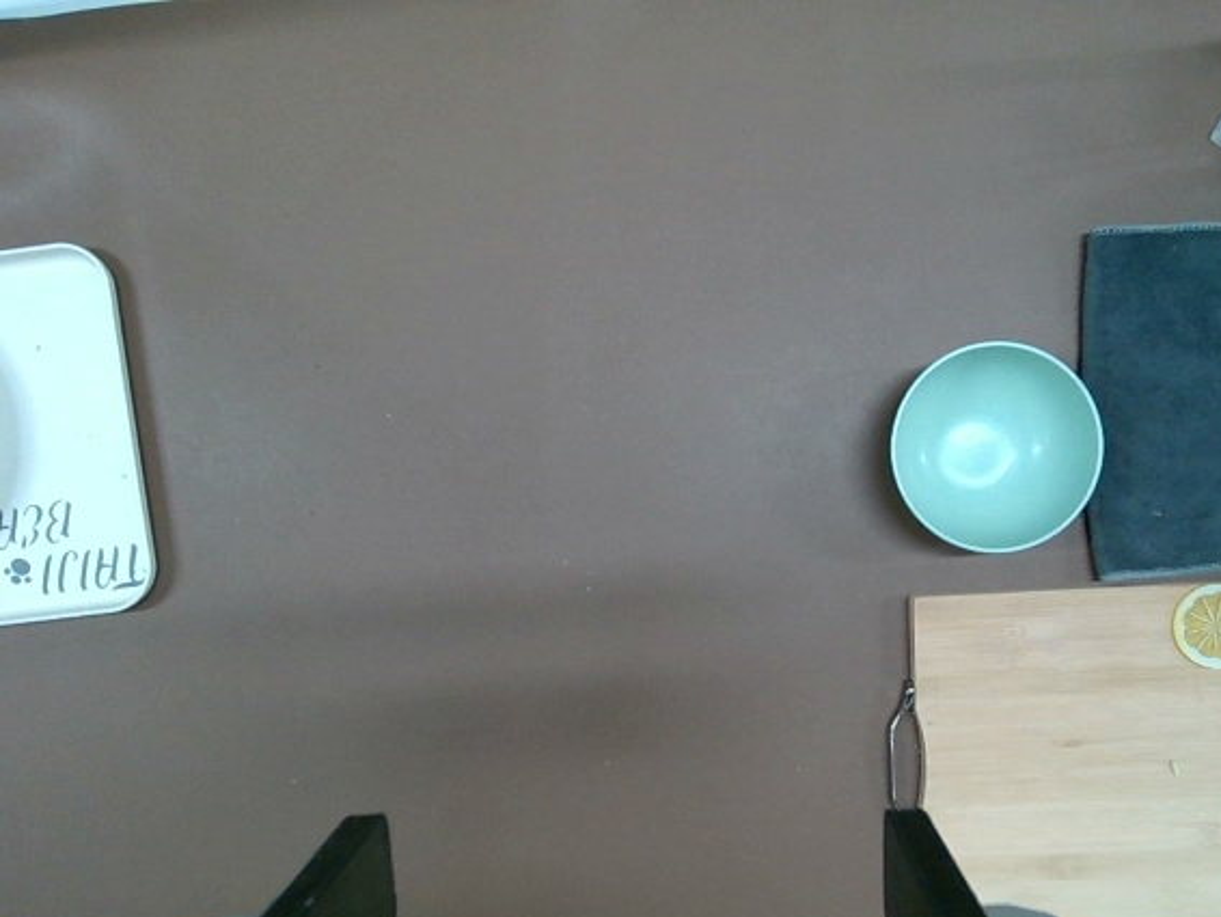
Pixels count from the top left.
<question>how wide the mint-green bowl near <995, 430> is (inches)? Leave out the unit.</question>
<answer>5.2</answer>
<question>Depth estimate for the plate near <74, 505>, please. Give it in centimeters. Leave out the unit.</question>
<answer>59.7</answer>
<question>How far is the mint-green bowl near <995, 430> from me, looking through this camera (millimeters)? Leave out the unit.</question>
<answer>561</answer>
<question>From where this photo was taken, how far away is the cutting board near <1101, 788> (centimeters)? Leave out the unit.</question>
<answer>56.7</answer>
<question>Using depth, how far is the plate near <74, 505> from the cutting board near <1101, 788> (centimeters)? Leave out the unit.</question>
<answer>75.2</answer>
